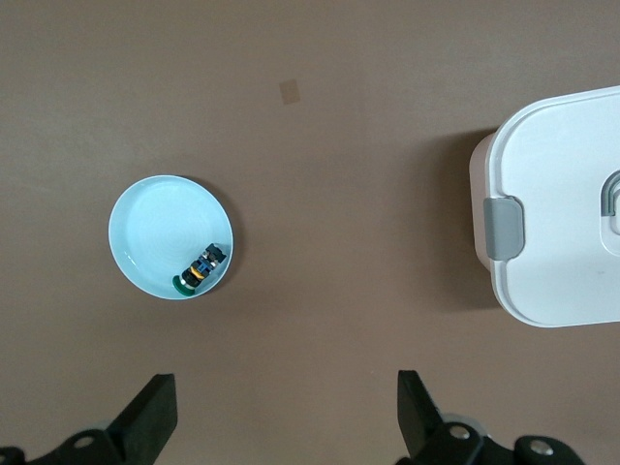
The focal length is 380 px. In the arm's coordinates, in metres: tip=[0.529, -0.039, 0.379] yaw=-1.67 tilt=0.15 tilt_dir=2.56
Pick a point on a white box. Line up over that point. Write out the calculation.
White box: at (557, 145)
Going straight down, the gripper lands at: (324, 221)
Gap right in the picture ≈ 0.233 m
Gap up in the picture ≈ 0.100 m
Picture right, in the arm's axes = (cos(yaw), sin(yaw)) = (cos(-1.67), sin(-1.67)) = (-0.099, -0.995)
Picture up, in the arm's axes = (-sin(yaw), cos(yaw)) = (0.995, -0.099)
Move = gap right · picture right + gap up · picture up = 0.233 · (-0.099, -0.995) + 0.100 · (0.995, -0.099) = (0.076, -0.242) m
Goal = tip + move = (0.529, -0.039) + (0.076, -0.242) = (0.605, -0.281) m
Distance to move = √(0.076² + (-0.242)²) = 0.254 m
Lined up before the move (within 0.02 m)? 0.254 ≥ 0.02, so no
